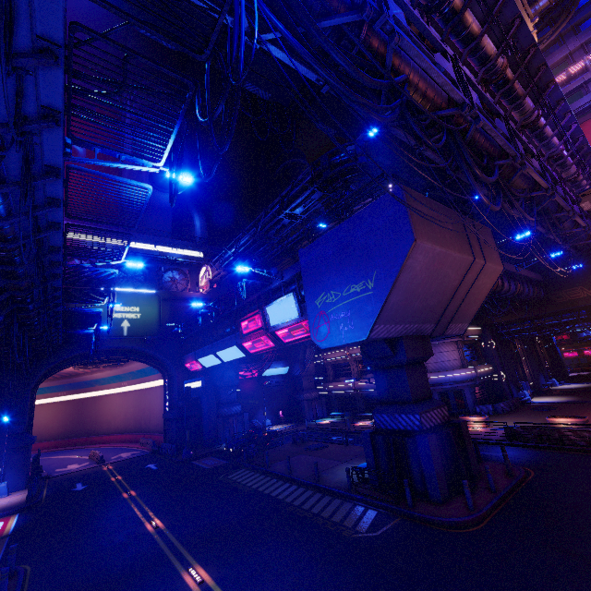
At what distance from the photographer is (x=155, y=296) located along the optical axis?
118 ft

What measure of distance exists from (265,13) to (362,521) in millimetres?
16937

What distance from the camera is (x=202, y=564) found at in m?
11.1

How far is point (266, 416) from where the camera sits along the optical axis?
41.0m

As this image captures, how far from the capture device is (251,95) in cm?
6625

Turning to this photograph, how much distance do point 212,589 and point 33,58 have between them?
14442 millimetres

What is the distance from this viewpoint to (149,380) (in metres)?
43.9

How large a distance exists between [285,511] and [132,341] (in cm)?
2672

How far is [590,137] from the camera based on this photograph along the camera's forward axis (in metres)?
27.8

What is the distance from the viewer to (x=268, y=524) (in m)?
13.5

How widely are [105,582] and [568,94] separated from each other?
5811 centimetres

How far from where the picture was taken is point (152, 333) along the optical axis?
1357 inches

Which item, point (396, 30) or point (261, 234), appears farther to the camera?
point (261, 234)

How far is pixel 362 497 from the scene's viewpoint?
14.6 m

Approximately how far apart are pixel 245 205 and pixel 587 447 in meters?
63.7

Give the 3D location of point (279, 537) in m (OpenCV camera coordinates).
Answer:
(-0.67, 10.06, 12.26)

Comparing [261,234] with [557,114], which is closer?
[557,114]

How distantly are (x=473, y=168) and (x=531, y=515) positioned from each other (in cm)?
1337

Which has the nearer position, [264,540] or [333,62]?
[333,62]

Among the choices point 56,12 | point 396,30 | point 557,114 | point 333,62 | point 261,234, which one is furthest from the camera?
point 261,234

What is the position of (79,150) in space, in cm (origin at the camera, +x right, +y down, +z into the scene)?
(-3286, -2202, 4503)

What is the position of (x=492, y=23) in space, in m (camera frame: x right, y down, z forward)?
(7.88, -10.86, 11.80)

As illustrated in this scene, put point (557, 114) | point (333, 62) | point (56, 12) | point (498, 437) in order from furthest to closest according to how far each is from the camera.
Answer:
point (498, 437) > point (557, 114) > point (333, 62) > point (56, 12)
